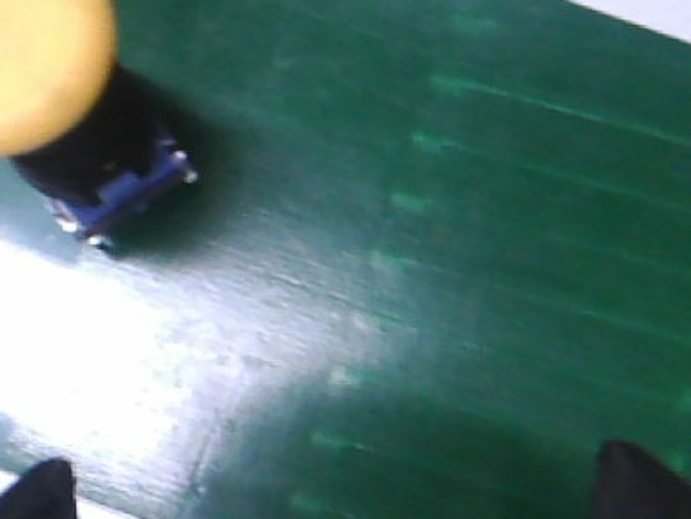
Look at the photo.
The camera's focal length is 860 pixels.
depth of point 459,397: 7.5 inches.
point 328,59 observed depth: 8.0 inches.
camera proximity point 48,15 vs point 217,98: Point 48,15.
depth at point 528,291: 7.6 inches.
